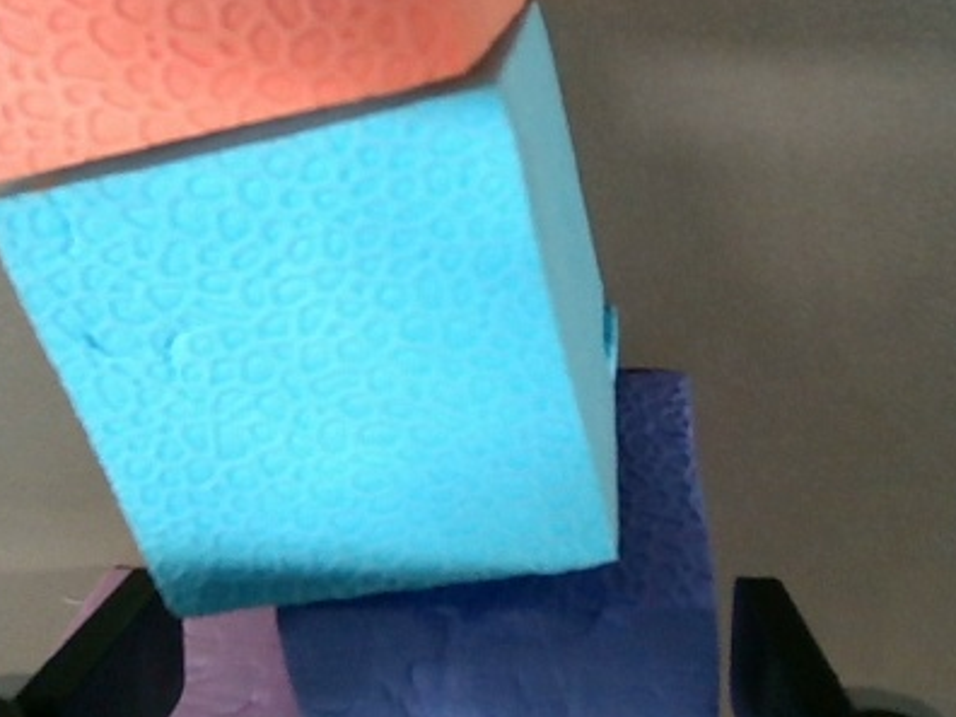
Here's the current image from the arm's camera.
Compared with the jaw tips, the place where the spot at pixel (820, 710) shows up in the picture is lower.
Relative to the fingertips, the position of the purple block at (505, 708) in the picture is lower.
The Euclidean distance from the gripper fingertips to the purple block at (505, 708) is 4cm.
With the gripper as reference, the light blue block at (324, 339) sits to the left.
